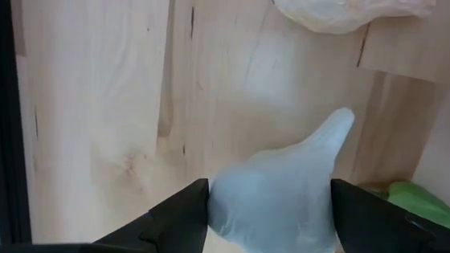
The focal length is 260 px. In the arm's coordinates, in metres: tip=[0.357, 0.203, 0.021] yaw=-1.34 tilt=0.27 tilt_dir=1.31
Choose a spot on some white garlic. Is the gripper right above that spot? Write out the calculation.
White garlic: at (280, 204)
Spot straight below the gripper: (270, 192)
Offset right in the picture ≈ 0.005 m
Offset up in the picture ≈ 0.000 m
Picture right, in the arm's axes = (cos(yaw), sin(yaw)) = (cos(-1.34), sin(-1.34)) = (0.229, -0.973)
Picture up, in the arm's axes = (-sin(yaw), cos(yaw)) = (0.973, 0.229)
Move = offset right × picture right + offset up × picture up = 0.005 × (0.229, -0.973) + 0.000 × (0.973, 0.229) = (0.001, -0.005) m
Target = tip + move = (0.357, 0.203) + (0.001, -0.005) = (0.358, 0.198) m
Length of the move = √(0.001² + (-0.005)²) = 0.005 m
Lined up (within 0.02 m)? 0.005 < 0.02, so yes
